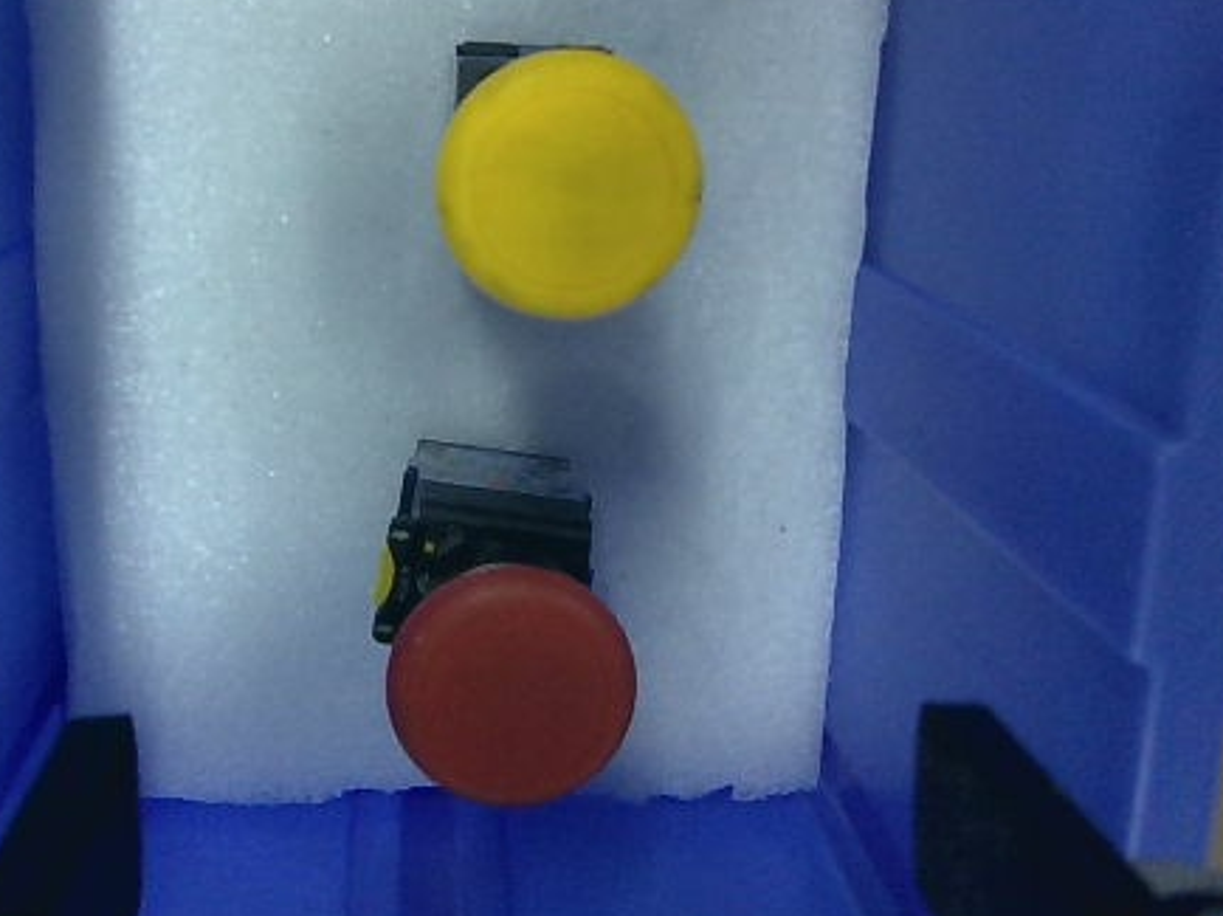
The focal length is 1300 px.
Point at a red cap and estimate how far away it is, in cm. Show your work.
Position in the image: (511, 663)
Edge pixels: (427, 770), (596, 600)
Apparent size = sqrt((596 - 427)^2 + (770 - 600)^2) = 240 px
Actual size ≈ 3.5 cm
Distance = focal length * actual size / apparent size = 1300 * 3.5 / 240 = 19.0 cm
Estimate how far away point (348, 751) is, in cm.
26.9
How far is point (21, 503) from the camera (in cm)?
24.7
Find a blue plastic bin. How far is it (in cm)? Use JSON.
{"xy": [1094, 150], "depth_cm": 18.5}
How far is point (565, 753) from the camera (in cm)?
18.8
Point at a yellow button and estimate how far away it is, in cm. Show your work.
Position in the image: (567, 162)
Edge pixels: (570, 49), (570, 317)
Apparent size = 317 - 49 = 268 px
Actual size ≈ 3.5 cm
Distance = focal length * actual size / apparent size = 1300 * 3.5 / 268 = 17.0 cm
